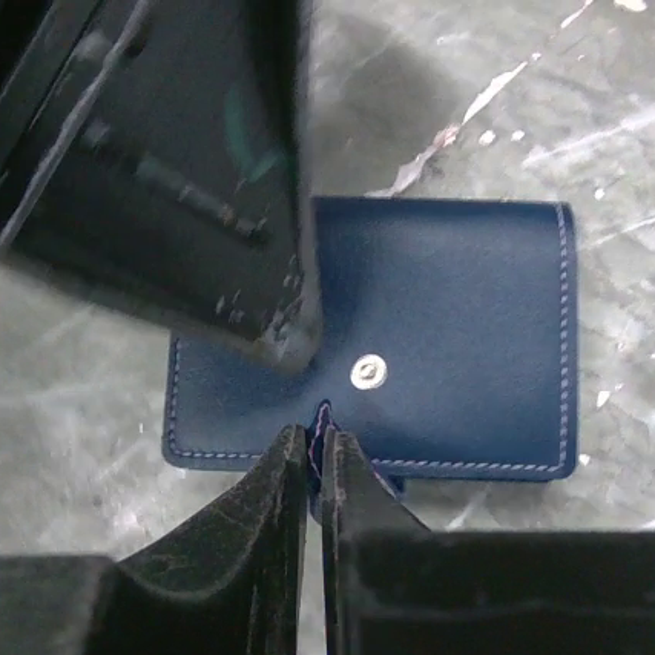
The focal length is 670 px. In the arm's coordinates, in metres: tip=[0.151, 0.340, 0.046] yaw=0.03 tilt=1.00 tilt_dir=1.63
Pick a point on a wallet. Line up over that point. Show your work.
Wallet: at (439, 375)
Spot straight below the gripper: (326, 449)
Error right in the image: about 0.029 m
Error up in the image: about 0.018 m
Image right, in the arm's axes = (cos(yaw), sin(yaw)) = (cos(0.03), sin(0.03)) = (1.000, 0.030)
Image up, in the arm's axes = (-sin(yaw), cos(yaw)) = (-0.030, 1.000)
Move = error right * image right + error up * image up = 0.029 * (1.000, 0.030) + 0.018 * (-0.030, 1.000) = (0.028, 0.019) m
Goal = tip + move = (0.151, 0.340) + (0.028, 0.019) = (0.179, 0.359) m
Length of the move = sqrt(0.028^2 + 0.019^2) = 0.034 m
Lined up to begin with (within 0.02 m)? 0.034 >= 0.02, so no
